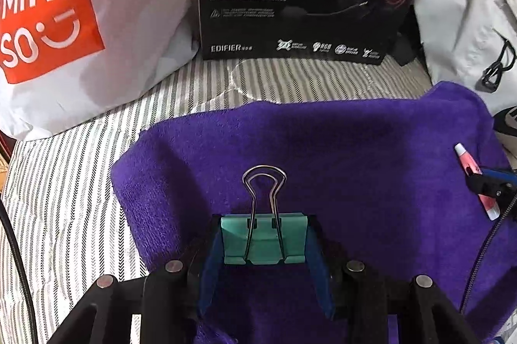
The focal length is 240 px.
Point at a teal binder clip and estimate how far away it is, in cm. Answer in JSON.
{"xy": [277, 236], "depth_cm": 10.7}
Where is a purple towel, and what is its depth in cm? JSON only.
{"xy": [379, 173], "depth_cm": 16.3}
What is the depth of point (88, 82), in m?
0.123
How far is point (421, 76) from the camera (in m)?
0.258
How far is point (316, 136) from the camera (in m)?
0.155
